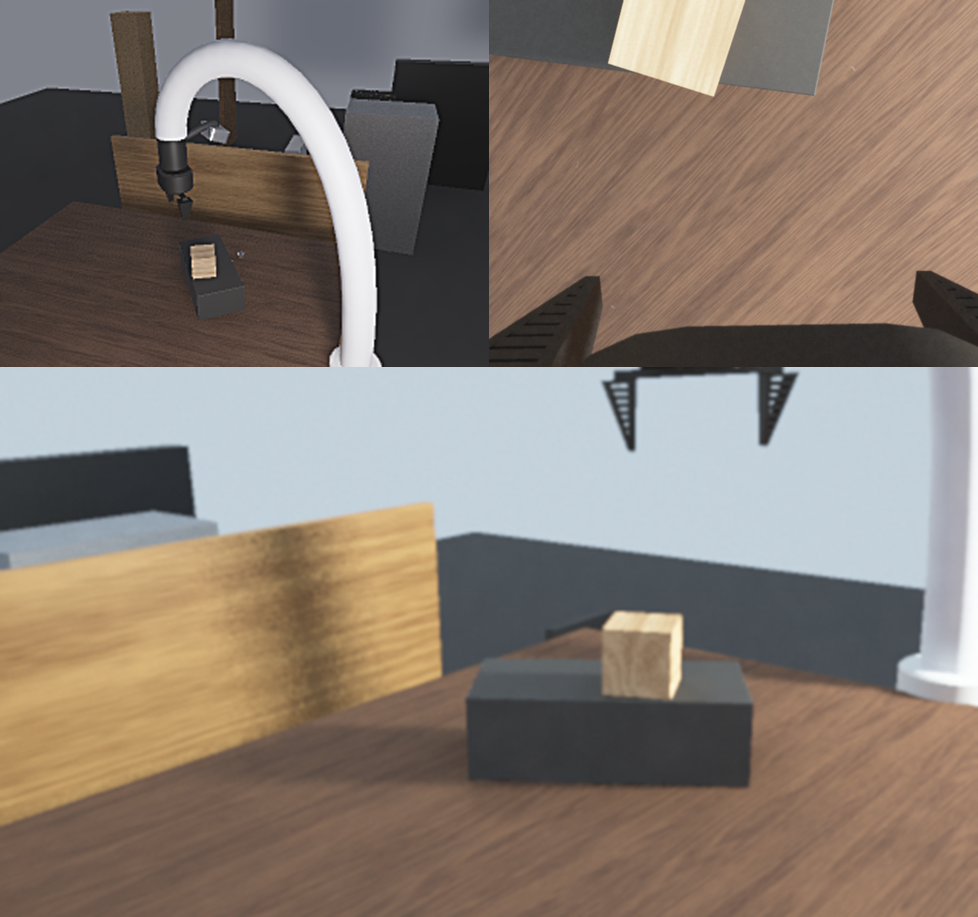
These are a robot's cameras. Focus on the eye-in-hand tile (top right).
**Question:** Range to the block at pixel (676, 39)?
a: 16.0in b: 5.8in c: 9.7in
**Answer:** c: 9.7in

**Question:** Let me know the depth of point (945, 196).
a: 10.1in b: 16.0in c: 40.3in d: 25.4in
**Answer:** b: 16.0in

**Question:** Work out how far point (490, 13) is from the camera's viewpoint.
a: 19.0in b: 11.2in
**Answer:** b: 11.2in

